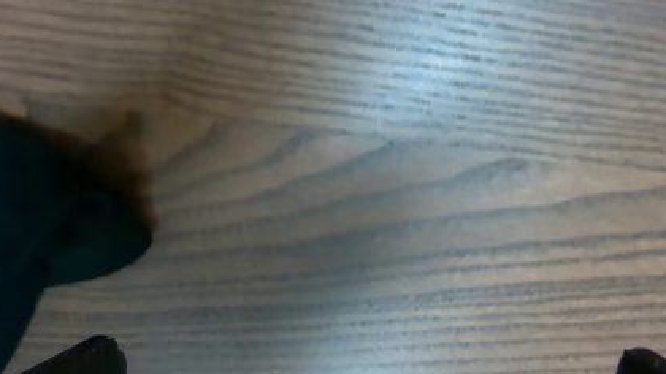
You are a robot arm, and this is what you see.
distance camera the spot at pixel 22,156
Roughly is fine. Approximately 18 cm
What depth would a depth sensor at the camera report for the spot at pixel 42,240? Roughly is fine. Approximately 18 cm
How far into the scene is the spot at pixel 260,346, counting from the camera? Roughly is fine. Approximately 21 cm
